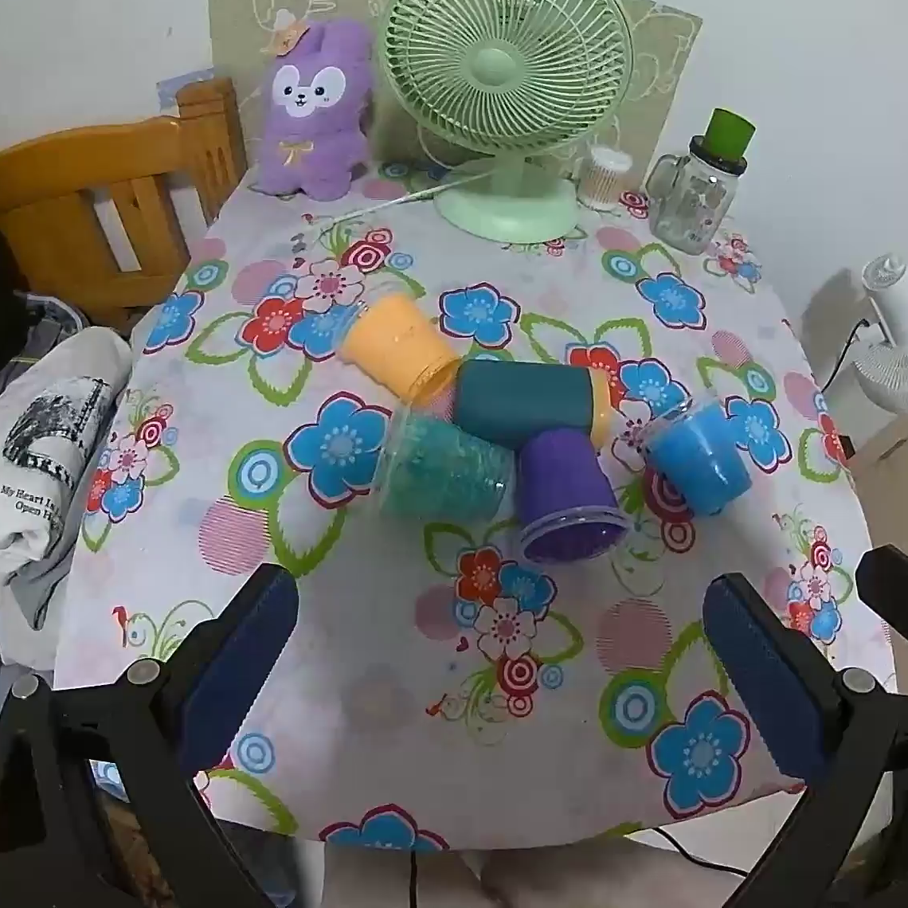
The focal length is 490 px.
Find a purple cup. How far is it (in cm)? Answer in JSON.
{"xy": [569, 502], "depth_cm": 28.3}
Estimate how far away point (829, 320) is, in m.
0.85
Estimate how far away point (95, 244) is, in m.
0.58
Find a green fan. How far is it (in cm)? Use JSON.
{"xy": [509, 88], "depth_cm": 32.6}
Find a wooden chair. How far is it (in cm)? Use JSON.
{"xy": [111, 192], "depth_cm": 49.8}
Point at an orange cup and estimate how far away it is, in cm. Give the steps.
Position in the image: (397, 351)
Edge pixels: (384, 388), (432, 324)
Size in pixels = √((432 − 384)² + (388 − 324)²) = 80 px
Physical size ≈ 5.9 cm
Distance from the camera = focal length × physical size ÷ size in pixels = 490 × 5.9 ÷ 80 = 36.1 cm
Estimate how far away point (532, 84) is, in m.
0.32
